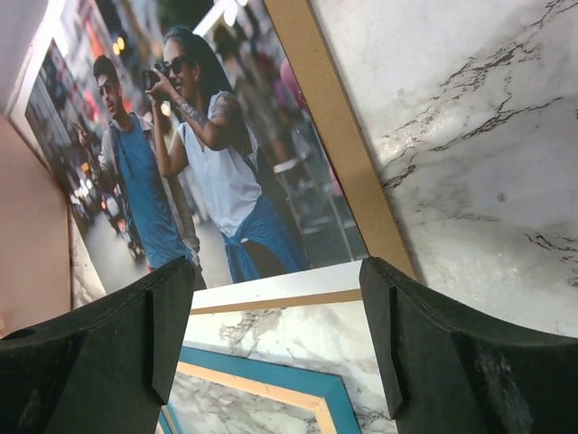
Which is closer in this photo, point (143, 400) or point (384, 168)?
point (143, 400)

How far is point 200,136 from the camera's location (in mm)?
243

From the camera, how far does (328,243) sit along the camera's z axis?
207 mm

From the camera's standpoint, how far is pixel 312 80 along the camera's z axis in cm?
17.8

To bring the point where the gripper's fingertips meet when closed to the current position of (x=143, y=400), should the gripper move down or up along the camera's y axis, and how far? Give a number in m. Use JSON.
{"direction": "down", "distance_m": 0.031}

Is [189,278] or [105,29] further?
[105,29]

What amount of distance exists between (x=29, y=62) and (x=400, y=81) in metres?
0.406

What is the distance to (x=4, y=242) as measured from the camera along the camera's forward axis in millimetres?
394

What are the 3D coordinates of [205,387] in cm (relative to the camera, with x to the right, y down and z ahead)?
(-9.3, 18.2, 38.1)

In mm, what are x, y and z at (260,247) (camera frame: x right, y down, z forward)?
(-21, 19, 243)

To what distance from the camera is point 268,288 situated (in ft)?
0.831

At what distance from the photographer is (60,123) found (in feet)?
1.228

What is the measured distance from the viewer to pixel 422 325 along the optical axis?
0.083 meters

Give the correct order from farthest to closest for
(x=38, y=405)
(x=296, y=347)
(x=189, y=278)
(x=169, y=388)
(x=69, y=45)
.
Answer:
(x=69, y=45), (x=296, y=347), (x=189, y=278), (x=169, y=388), (x=38, y=405)

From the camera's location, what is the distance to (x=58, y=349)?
0.207ft

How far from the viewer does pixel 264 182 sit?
0.726ft

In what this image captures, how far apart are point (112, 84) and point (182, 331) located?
0.241 meters

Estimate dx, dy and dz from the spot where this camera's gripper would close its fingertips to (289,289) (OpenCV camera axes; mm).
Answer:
(5, 28, 92)

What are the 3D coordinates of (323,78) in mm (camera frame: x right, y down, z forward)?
(16, -69, 174)

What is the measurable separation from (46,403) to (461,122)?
0.516 ft

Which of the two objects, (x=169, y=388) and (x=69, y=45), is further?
(x=69, y=45)

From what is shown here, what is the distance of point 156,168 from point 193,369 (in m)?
0.190

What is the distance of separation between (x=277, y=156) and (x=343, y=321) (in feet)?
0.360

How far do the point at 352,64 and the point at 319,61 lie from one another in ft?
0.058

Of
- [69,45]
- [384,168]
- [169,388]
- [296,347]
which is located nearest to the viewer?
[169,388]

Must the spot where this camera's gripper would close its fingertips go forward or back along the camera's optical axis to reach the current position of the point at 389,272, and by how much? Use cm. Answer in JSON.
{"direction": "back", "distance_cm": 2.9}

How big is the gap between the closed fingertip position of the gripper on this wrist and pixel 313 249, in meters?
0.068
